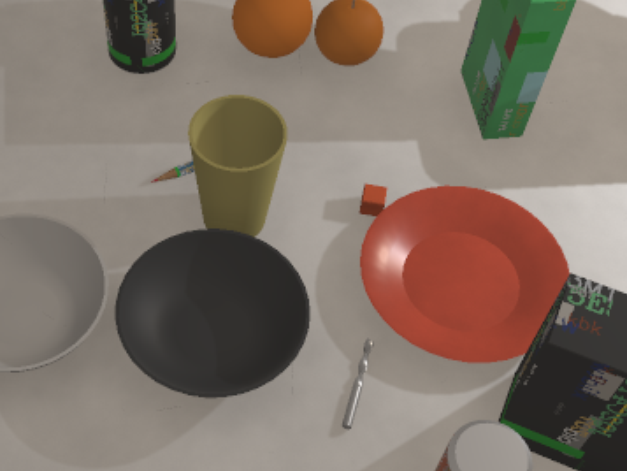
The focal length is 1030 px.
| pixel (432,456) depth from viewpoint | 0.793 m |
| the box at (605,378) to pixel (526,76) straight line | 0.318 m |
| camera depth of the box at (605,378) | 0.690 m |
